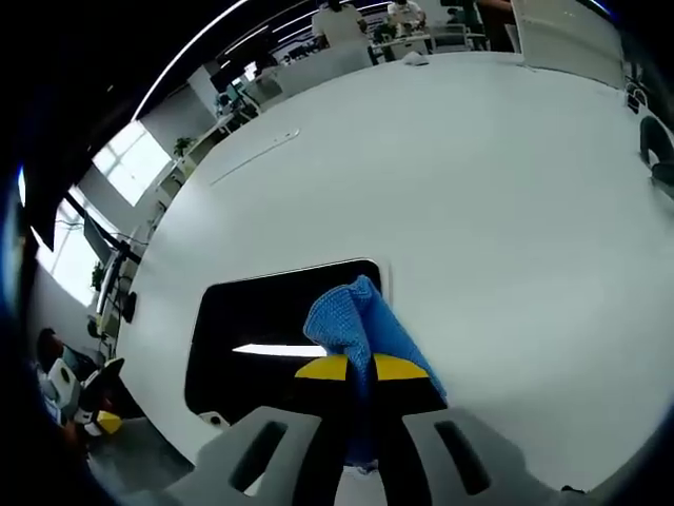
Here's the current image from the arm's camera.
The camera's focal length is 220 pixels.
Would you say the blue cleaning cloth seen at 358,322 or point 207,416 is farther from the camera?
[A] the blue cleaning cloth seen at 358,322 [B] point 207,416
B
Distance of point 459,152 from the lens?
[A] 20.2 centimeters [B] 10.9 centimeters
A
How far is the blue cleaning cloth seen at 358,322 from point 400,120?
[A] 52.5 centimeters [B] 30.4 centimeters
B
Ranking point 491,281 and point 499,199 by distance from the camera, which comes out farther?
[A] point 499,199 [B] point 491,281
A
What depth would a depth sensor at the camera report for point 400,120?
[A] 28.3 centimeters [B] 53.9 centimeters [C] 195.8 centimeters [D] 102.7 centimeters
A
Checking: how far is point 319,264 from my camera right now?
[A] 19.3 centimeters [B] 39.8 centimeters [C] 27.8 centimeters [D] 13.5 centimeters
A
